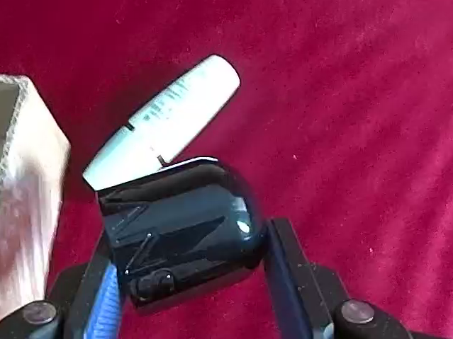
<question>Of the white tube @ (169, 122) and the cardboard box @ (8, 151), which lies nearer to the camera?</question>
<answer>cardboard box</answer>
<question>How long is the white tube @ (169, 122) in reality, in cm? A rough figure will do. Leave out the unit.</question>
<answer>9</answer>
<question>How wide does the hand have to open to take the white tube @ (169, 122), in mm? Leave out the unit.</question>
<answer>27</answer>
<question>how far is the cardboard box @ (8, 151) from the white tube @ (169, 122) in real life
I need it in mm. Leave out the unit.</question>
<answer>81</answer>
